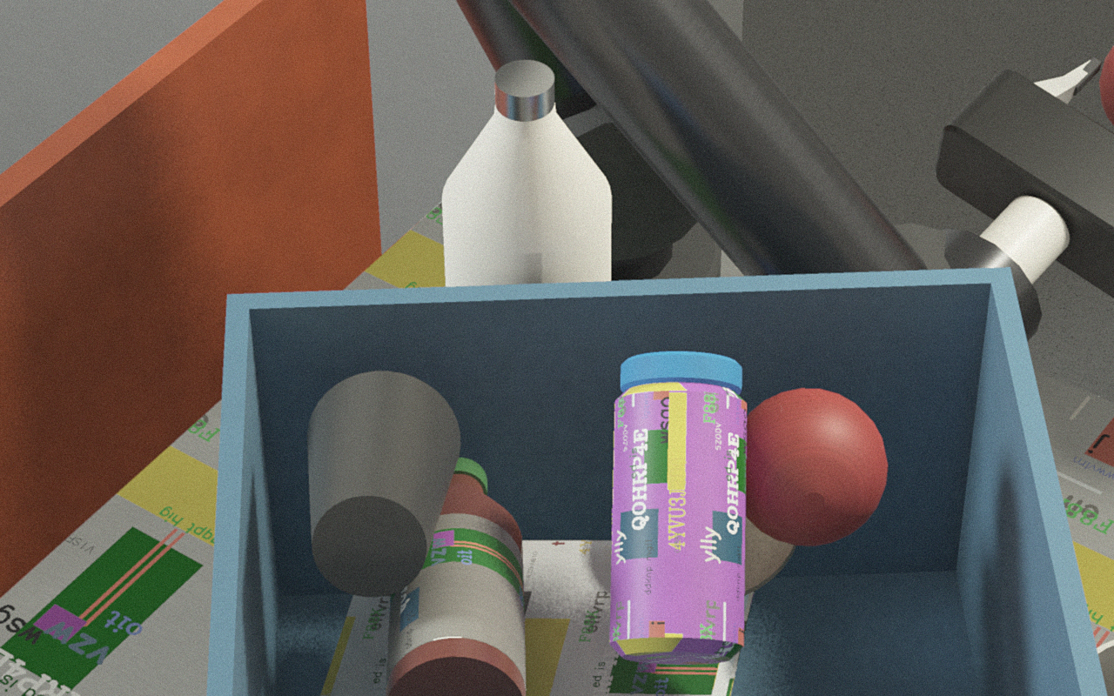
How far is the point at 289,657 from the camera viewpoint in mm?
1661

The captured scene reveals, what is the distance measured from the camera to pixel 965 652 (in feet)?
5.444

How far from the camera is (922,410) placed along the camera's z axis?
161.5 centimetres

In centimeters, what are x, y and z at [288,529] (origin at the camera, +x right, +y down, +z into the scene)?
(-14.6, 9.8, 165.6)

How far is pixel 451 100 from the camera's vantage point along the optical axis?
2805 millimetres

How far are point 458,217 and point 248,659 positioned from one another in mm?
260

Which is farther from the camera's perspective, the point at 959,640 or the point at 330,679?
the point at 959,640

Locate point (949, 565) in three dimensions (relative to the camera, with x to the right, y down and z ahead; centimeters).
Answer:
(21.8, 12.1, 170.0)

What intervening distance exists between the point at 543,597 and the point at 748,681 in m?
0.152

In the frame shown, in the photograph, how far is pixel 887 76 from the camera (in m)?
3.481

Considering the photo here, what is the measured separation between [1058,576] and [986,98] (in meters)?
0.477

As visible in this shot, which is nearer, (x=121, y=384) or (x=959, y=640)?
(x=959, y=640)

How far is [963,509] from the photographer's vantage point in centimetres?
166.9

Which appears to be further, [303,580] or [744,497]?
[303,580]

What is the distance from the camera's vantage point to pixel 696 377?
145.3 cm

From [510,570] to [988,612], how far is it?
0.270m

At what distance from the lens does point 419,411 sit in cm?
148.6

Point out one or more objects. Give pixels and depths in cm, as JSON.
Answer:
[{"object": "bottle", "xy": [462, 602], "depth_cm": 145.1}, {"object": "jar", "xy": [679, 510], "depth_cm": 143.6}]
